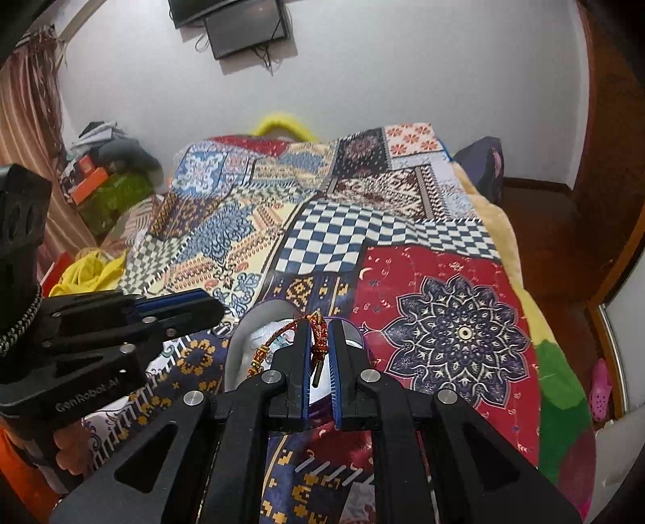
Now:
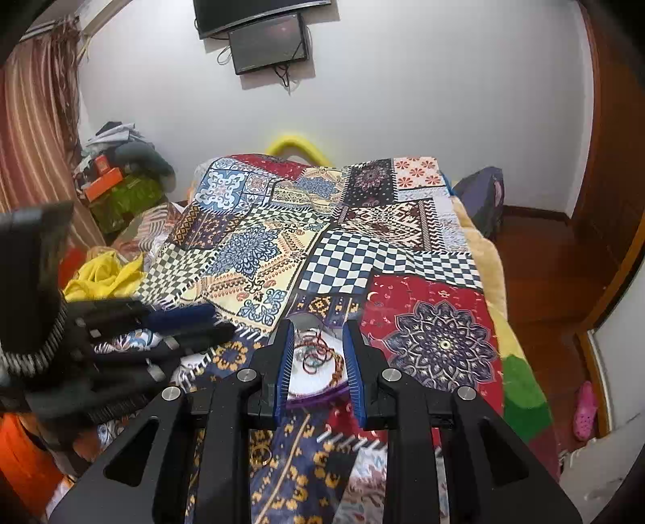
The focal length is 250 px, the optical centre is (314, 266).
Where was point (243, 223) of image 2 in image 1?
[221, 205]
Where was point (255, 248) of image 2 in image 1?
[227, 228]
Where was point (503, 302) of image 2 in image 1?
[519, 276]
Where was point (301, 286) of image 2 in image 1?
[278, 267]
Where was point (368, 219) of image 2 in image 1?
[360, 190]
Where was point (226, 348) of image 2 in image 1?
[192, 348]
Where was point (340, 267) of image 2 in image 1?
[324, 241]
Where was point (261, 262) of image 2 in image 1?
[233, 242]
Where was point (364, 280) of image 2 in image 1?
[354, 255]
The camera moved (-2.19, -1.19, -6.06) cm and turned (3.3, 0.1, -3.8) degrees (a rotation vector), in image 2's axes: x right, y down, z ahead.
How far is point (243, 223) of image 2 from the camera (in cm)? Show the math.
Match in image 1: (221, 205)
Lens distortion: too large to triangulate
Depth by eye ≈ 54.3 cm
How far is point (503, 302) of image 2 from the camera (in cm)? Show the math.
Match in image 1: (519, 276)
Lens distortion: too large to triangulate
Depth by eye ≈ 35.4 cm
